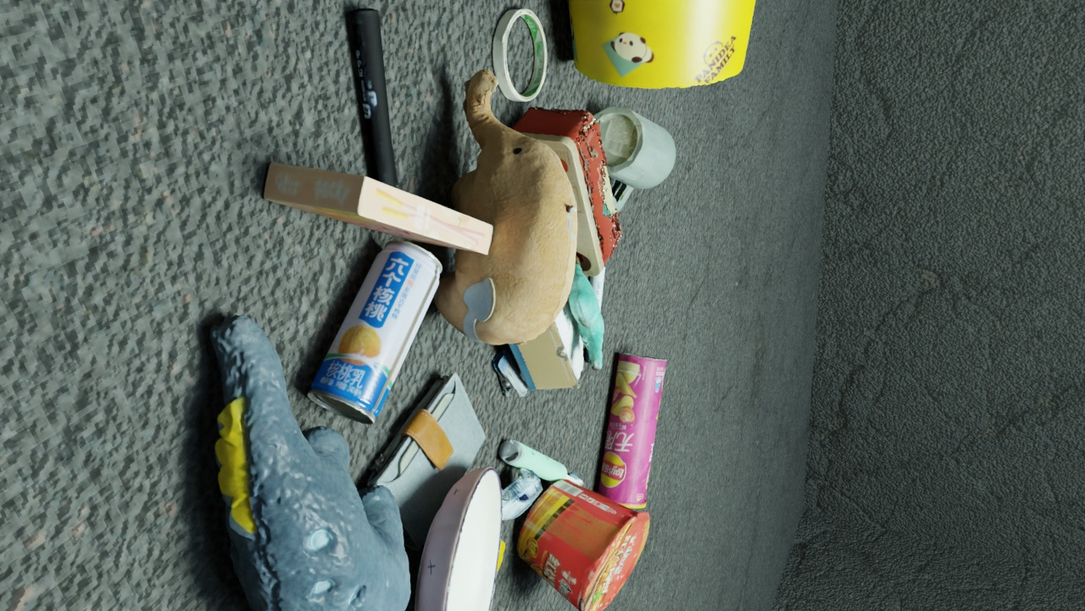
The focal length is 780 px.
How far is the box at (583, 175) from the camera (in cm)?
79.8
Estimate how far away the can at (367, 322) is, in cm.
59.0
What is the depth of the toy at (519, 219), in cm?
64.7
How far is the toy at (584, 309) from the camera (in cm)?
80.4
